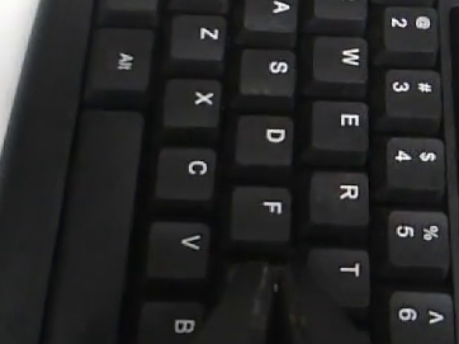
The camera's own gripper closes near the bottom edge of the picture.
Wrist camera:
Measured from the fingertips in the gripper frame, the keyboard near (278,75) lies 0.2 centimeters right, 3.8 centimeters up and 6.0 centimeters forward.
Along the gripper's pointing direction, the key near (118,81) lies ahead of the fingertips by 5.9 centimeters.
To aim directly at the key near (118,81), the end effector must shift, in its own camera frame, up.
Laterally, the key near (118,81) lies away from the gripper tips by 4.0 centimeters left.
